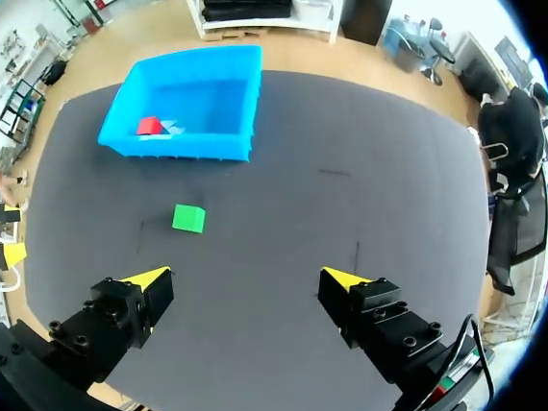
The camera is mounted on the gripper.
I'd like the distance from the camera to the spot at pixel x=248, y=39.
A) 29.5 centimeters
B) 120.4 centimeters
C) 59.6 centimeters
D) 14.6 centimeters
B
Which of these two is further from the camera: the spot at pixel x=362, y=60, the spot at pixel x=263, y=285?
A) the spot at pixel x=263, y=285
B) the spot at pixel x=362, y=60
B
Quick one: depth of the red cube at pixel x=148, y=125?
A) 24.6 centimeters
B) 44.9 centimeters
A
Compared to the green cube at pixel x=188, y=219, how much farther from the lens is the spot at pixel x=161, y=173?
A) 4.0 centimeters
B) 2.2 centimeters
A
Find the depth of the spot at pixel x=402, y=263.
A) 6.0 centimeters
B) 12.1 centimeters
C) 49.4 centimeters
D) 24.5 centimeters
D
Find the depth of the spot at pixel x=203, y=161.
A) 16.0 centimeters
B) 45.1 centimeters
C) 26.9 centimeters
C
depth of the spot at pixel x=243, y=235
A) 25.2 centimeters
B) 38.9 centimeters
A
